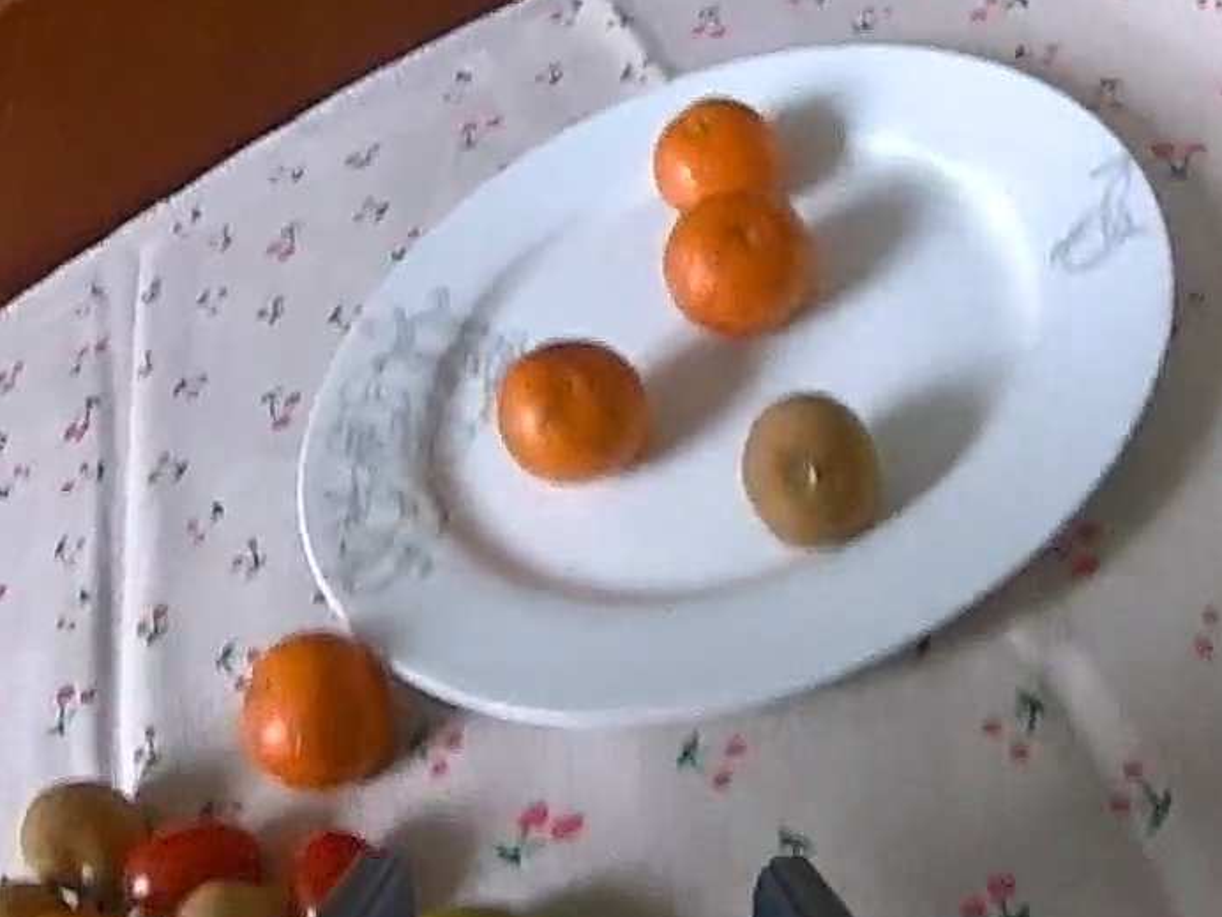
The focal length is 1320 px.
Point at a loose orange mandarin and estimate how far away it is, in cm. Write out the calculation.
Pixel: (320, 707)
Opposite edges: (243, 750), (393, 675)
Size in pixels = √((393 − 243)² + (750 − 675)²) = 168 px
True size ≈ 3.5 cm
Distance from the camera = focal length × true size / size in pixels = 1320 × 3.5 / 168 = 27.5 cm
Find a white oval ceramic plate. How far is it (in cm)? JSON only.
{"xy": [1035, 486], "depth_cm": 22.5}
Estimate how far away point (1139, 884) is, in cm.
18.5
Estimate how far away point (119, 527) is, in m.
0.357
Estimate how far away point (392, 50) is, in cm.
44.5
